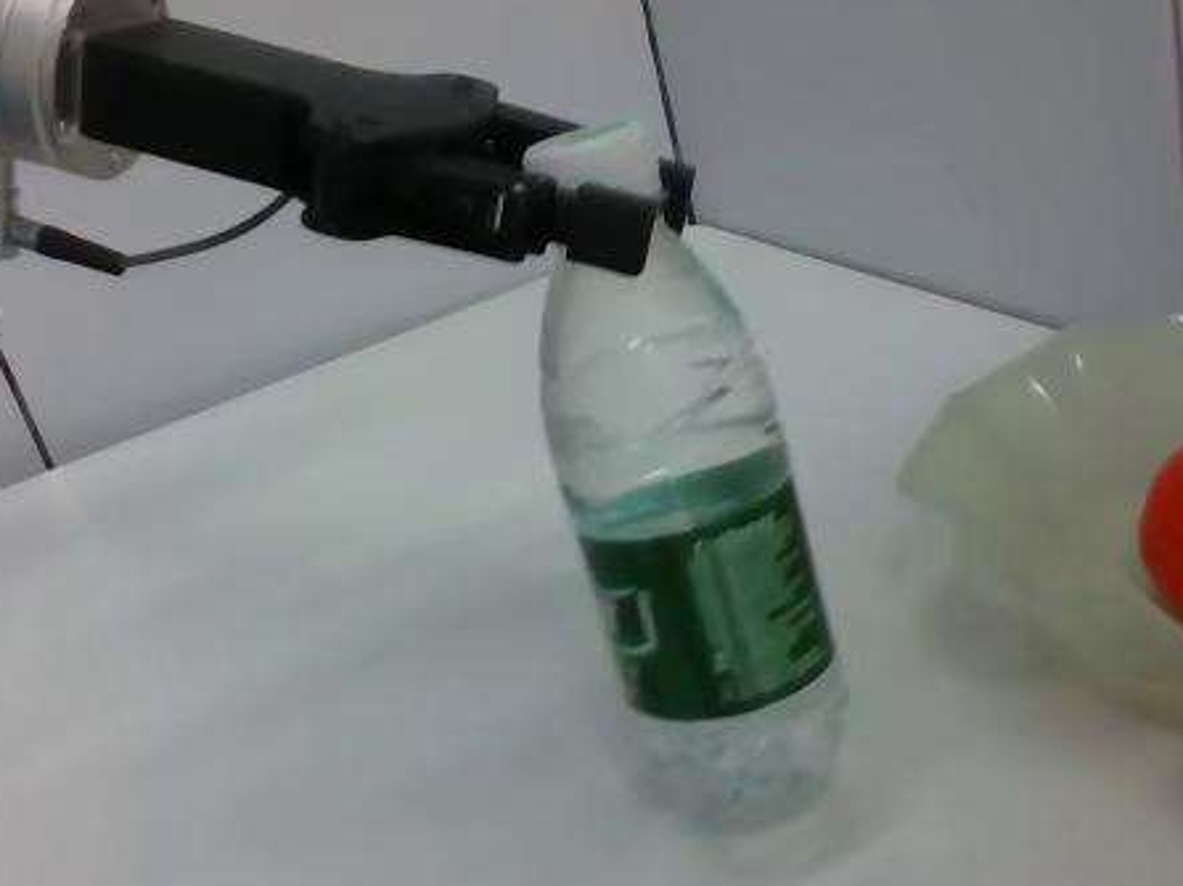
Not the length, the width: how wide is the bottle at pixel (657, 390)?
6.1 cm, roughly.

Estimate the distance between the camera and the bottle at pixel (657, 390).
Somewhere near 41.8 cm.

